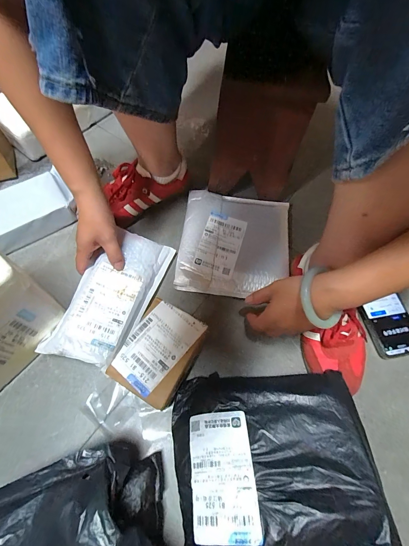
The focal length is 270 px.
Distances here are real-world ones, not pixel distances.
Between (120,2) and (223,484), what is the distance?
0.49m

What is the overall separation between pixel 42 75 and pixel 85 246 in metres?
0.24

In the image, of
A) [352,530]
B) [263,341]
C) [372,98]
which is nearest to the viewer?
[372,98]

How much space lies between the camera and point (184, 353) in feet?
1.20

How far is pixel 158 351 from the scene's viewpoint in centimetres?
36.6

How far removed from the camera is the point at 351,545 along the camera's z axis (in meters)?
0.28

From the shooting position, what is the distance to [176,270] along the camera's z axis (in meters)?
0.49

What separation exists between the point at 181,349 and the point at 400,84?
343 mm

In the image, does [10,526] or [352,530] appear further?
[352,530]

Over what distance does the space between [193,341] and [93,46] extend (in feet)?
1.12

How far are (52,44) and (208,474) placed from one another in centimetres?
45.3

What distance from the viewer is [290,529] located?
28.4cm

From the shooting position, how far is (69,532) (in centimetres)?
24.7

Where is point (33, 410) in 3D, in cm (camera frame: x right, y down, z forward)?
(-25.7, 20.7, 38.5)

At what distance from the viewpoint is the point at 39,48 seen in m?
0.21

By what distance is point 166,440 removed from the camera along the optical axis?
38.8 centimetres

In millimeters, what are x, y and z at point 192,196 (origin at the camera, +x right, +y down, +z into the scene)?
(-26, -161, 572)

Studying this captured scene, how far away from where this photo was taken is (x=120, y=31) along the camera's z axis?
0.808 feet

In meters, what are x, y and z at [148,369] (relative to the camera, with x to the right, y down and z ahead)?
(-0.076, 0.130, 0.355)

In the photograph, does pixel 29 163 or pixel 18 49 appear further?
pixel 29 163

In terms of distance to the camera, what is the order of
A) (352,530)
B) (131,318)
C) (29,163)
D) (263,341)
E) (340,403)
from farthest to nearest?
1. (29,163)
2. (263,341)
3. (131,318)
4. (340,403)
5. (352,530)

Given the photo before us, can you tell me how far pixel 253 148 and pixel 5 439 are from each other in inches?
24.31

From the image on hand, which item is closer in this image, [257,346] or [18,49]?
[18,49]
